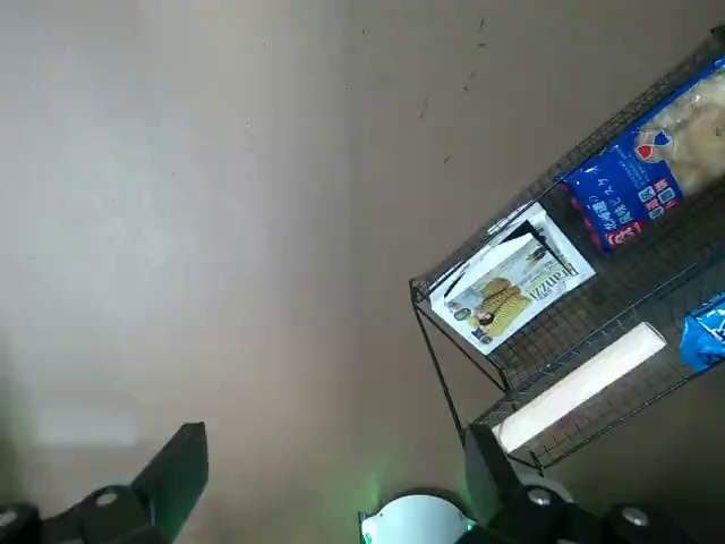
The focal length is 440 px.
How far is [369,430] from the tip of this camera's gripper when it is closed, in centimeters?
51.0

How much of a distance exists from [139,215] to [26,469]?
511 mm

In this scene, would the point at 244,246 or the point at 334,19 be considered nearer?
the point at 334,19

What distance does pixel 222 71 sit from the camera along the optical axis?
464 mm

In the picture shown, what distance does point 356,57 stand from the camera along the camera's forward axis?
1.477 ft

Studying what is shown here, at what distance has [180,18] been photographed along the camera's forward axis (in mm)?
447

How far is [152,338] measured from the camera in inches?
23.58

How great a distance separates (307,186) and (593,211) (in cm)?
30.9

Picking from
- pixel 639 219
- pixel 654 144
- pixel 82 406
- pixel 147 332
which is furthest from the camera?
pixel 82 406

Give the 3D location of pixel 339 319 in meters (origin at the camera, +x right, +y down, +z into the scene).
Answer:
(-0.032, 0.058, 0.568)

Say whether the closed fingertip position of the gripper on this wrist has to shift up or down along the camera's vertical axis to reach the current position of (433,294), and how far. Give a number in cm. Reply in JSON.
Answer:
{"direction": "up", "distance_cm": 3.2}

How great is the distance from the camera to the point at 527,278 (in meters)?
0.467

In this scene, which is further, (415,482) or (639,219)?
(415,482)

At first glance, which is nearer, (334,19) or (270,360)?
(334,19)

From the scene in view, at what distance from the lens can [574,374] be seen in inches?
13.95

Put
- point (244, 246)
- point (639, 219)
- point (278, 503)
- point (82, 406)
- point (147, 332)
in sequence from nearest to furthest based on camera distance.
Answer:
point (639, 219)
point (244, 246)
point (147, 332)
point (82, 406)
point (278, 503)

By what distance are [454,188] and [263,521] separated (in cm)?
61.9

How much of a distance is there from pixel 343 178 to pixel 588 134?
267 millimetres

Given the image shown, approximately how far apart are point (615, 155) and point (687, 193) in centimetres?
8.6

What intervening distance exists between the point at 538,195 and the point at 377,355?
28.1 cm

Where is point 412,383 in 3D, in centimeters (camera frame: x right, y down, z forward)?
(6.7, 15.0, 59.9)

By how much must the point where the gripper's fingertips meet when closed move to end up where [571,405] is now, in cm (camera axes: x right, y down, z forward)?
(17.5, 5.1, 19.5)

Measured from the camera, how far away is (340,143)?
19.07 inches

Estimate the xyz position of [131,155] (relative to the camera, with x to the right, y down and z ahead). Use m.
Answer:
(-0.269, -0.137, 0.505)

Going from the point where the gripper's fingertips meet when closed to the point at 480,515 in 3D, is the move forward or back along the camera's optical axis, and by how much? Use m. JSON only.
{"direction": "back", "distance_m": 0.037}

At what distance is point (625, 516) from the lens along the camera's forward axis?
0.089 meters

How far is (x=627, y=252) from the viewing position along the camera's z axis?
1.661 ft
